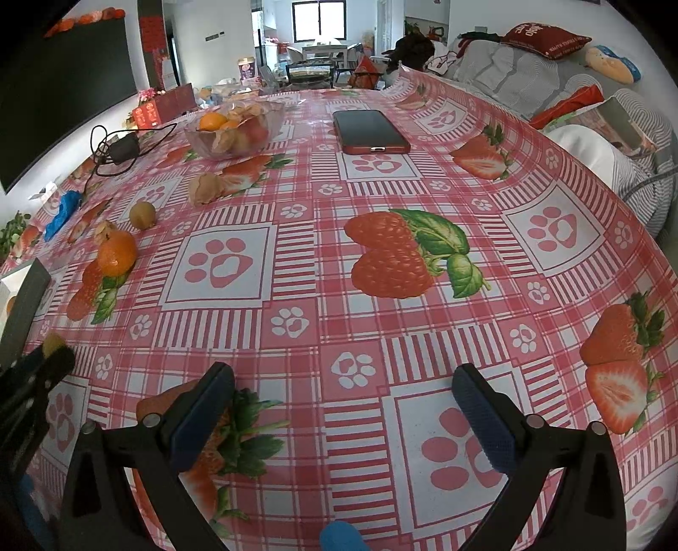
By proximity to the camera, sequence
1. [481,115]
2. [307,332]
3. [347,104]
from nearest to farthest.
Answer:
[307,332], [481,115], [347,104]

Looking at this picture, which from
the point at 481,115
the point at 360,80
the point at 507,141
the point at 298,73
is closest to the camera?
the point at 507,141

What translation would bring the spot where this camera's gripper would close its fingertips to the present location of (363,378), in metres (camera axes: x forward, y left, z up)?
(-0.016, -0.009, -0.003)

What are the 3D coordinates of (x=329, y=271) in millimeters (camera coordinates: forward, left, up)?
(150, 7, 10)

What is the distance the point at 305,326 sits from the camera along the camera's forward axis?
129 millimetres

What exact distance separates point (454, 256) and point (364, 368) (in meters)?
0.093

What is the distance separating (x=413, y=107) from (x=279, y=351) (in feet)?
1.460

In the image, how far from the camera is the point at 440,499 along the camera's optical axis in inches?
3.02

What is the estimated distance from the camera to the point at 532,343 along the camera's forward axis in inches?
4.57

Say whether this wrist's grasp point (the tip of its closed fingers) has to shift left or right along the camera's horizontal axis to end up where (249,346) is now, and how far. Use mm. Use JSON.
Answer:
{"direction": "left", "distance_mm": 46}

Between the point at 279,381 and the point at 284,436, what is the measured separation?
26 mm

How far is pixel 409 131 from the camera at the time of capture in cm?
29.5

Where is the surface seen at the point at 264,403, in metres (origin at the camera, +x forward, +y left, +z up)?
(0.105, 0.034, -0.050)

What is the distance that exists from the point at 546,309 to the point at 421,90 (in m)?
0.445

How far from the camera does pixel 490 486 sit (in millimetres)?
76

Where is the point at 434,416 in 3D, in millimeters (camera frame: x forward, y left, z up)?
(100, -41, -55)

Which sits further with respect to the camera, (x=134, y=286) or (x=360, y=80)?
(x=360, y=80)

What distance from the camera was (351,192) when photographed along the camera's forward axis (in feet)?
0.658

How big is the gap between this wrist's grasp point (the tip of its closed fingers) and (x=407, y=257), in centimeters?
7.3

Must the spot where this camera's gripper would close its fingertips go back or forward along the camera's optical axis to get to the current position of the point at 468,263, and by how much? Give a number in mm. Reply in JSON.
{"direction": "forward", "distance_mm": 23}

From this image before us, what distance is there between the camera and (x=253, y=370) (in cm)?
11.5

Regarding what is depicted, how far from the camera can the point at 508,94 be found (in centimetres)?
105.2

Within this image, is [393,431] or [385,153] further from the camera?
[385,153]

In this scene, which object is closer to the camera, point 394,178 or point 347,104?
point 394,178

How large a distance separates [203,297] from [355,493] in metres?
0.129

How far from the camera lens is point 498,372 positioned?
10.9 centimetres

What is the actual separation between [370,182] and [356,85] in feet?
7.663
